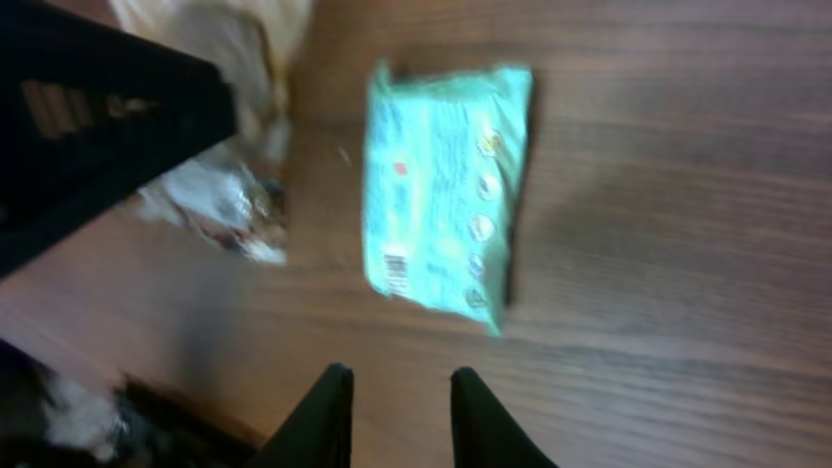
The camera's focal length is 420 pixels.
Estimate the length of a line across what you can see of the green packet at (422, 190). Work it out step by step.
Physical size ≈ 7.4 cm
Opposite edges: (365, 185), (515, 200)
Apparent size = √((515 - 365)² + (200 - 185)²) = 151 px
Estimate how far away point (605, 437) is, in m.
0.214
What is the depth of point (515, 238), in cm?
20.9
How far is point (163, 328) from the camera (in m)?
0.415
